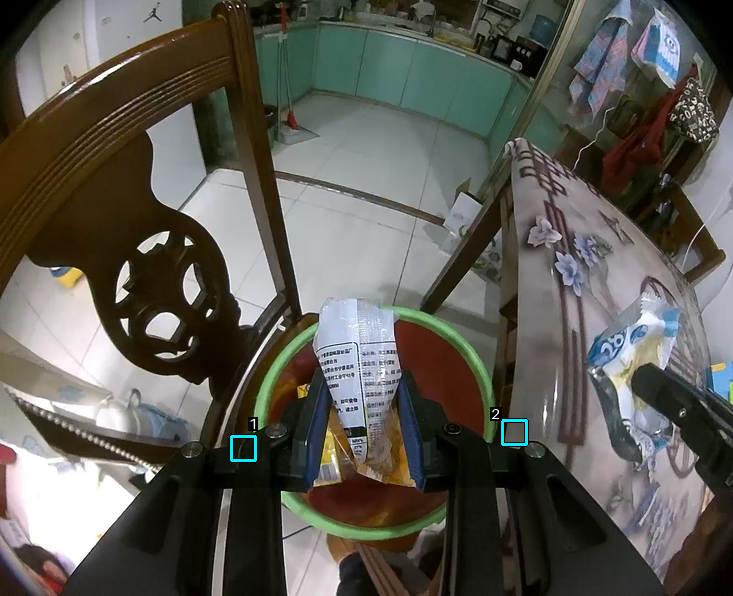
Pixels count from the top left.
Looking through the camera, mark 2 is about 20.7 cm away.
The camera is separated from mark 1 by 6.8 cm.
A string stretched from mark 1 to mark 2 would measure 23.3 cm.
